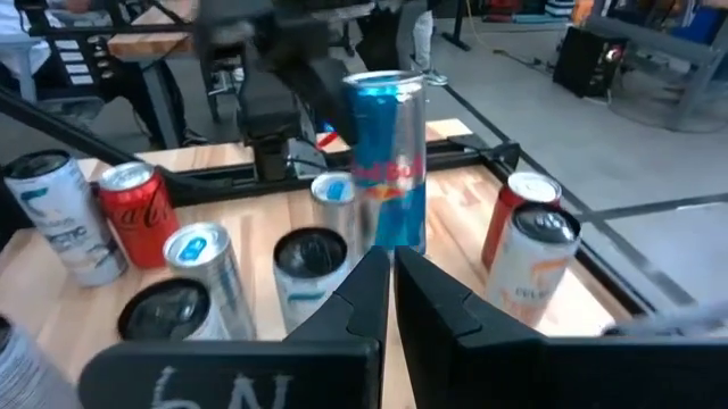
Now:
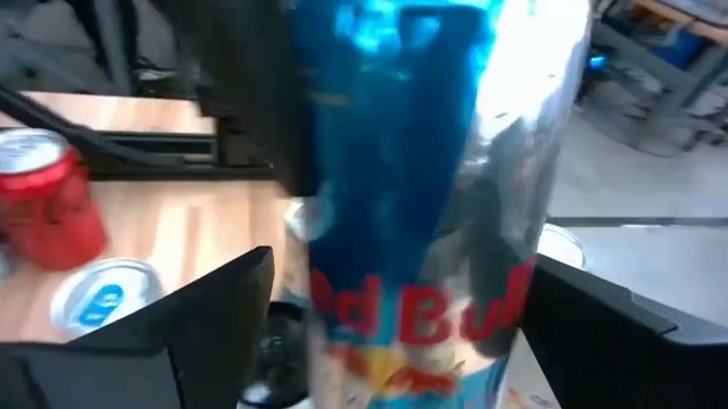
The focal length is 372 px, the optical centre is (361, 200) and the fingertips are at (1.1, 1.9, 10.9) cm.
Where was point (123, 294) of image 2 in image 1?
[205, 242]
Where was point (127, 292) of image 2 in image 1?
[209, 241]
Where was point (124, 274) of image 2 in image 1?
[205, 231]
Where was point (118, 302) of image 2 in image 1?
[203, 247]
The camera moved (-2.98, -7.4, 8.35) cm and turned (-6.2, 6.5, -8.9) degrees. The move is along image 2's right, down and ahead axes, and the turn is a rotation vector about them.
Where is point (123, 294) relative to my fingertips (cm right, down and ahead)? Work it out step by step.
In image 1: (205, 242)
Lens distortion: small
With the camera's turn undone = (205, 242) rotated by (6.2, -6.5, 8.9) degrees = (152, 174)
Disparity in y = 174 - 294 = -120 px
Pixels from centre = 174 - 200 = -26 px
Depth = (focal length * move down - pixels from centre * move ahead) / disparity = (372 * (-7.4) - (-26) * 8.35) / (-120) = (-2752.8 - (-217.1)) / (-120) = -2535.7 / (-120) = 21.1 cm
Right of the camera ~ -13.7 cm
Down from the camera ~ 5.4 cm
Offset = (right, down, depth) - fingertips = (-13.7, 5.4, 21.1) - (1.1, 1.9, 10.9) = (-14.8, 3.5, 10.2) cm
Would closing now pinch that exact spot? no
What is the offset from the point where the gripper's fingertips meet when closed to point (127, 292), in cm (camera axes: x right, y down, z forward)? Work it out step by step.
In image 1: (209, 241)
Lens distortion: small
With the camera's turn undone = (209, 241) rotated by (6.2, -6.5, 8.9) degrees = (156, 173)
Disparity in y = 173 - 292 = -119 px
Pixels from centre = 173 - 200 = -27 px
Depth = (focal length * move down - pixels from centre * move ahead) / disparity = (372 * (-7.4) - (-27) * 8.35) / (-119) = (-2752.8 - (-225.45)) / (-119) = -2527.35 / (-119) = 21.2 cm
Right of the camera ~ -13.5 cm
Down from the camera ~ 5.3 cm
Offset = (right, down, depth) - fingertips = (-13.5, 5.3, 21.2) - (1.1, 1.9, 10.9) = (-14.6, 3.4, 10.3) cm
Would closing now pinch that exact spot? no
